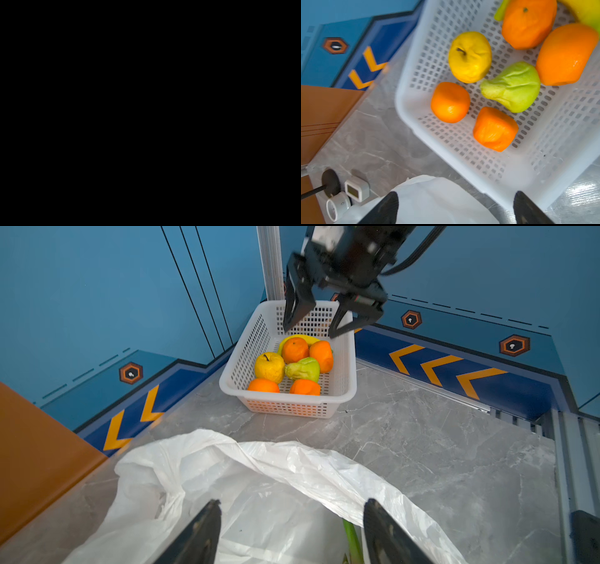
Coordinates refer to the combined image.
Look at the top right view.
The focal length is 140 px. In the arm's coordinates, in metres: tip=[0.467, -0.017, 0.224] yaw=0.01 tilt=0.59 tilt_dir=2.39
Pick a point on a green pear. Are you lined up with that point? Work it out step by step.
Green pear: at (512, 87)
Going straight down, the gripper lands at: (492, 146)
Offset right in the image ≈ 0.028 m
Offset up in the image ≈ 0.085 m
Image right, in the arm's axes = (cos(yaw), sin(yaw)) = (cos(0.01), sin(0.01)) = (1.000, 0.010)
Image up, in the arm's axes = (-sin(yaw), cos(yaw)) = (-0.010, 1.000)
Move = offset right × image right + offset up × image up = 0.028 × (1.000, 0.010) + 0.085 × (-0.010, 1.000) = (0.027, 0.085) m
Target = tip + move = (0.467, -0.017) + (0.027, 0.085) = (0.494, 0.068) m
Distance to move = √(0.027² + 0.085²) = 0.089 m
Lined up (within 0.02 m)? 0.089 ≥ 0.02, so no
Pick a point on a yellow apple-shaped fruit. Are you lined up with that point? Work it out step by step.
Yellow apple-shaped fruit: at (469, 56)
Going straight down, the gripper lands at: (492, 146)
Offset right in the image ≈ -0.036 m
Offset up in the image ≈ 0.133 m
Image right, in the arm's axes = (cos(yaw), sin(yaw)) = (cos(0.01), sin(0.01)) = (1.000, 0.010)
Image up, in the arm's axes = (-sin(yaw), cos(yaw)) = (-0.010, 1.000)
Move = offset right × image right + offset up × image up = -0.036 × (1.000, 0.010) + 0.133 × (-0.010, 1.000) = (-0.037, 0.133) m
Target = tip + move = (0.467, -0.017) + (-0.037, 0.133) = (0.430, 0.116) m
Distance to move = √((-0.037)² + 0.133²) = 0.138 m
Lined up (within 0.02 m)? 0.138 ≥ 0.02, so no
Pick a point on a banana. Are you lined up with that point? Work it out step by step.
Banana: at (590, 13)
Going straight down, the gripper lands at: (492, 146)
Offset right in the image ≈ 0.120 m
Offset up in the image ≈ 0.175 m
Image right, in the arm's axes = (cos(yaw), sin(yaw)) = (cos(0.01), sin(0.01)) = (1.000, 0.010)
Image up, in the arm's axes = (-sin(yaw), cos(yaw)) = (-0.010, 1.000)
Move = offset right × image right + offset up × image up = 0.120 × (1.000, 0.010) + 0.175 × (-0.010, 1.000) = (0.118, 0.176) m
Target = tip + move = (0.467, -0.017) + (0.118, 0.176) = (0.585, 0.159) m
Distance to move = √(0.118² + 0.176²) = 0.212 m
Lined up (within 0.02 m)? 0.212 ≥ 0.02, so no
